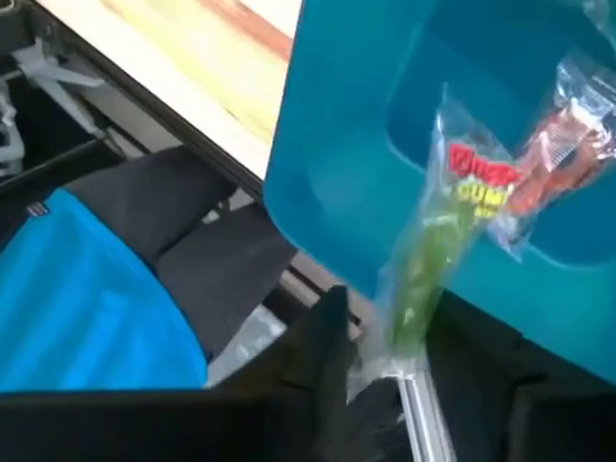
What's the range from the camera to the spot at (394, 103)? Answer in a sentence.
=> It's roughly 168 millimeters from the lens.
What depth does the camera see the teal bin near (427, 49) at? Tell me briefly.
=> Looks like 147 millimeters.
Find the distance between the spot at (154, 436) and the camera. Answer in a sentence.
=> It's about 37 millimeters away.
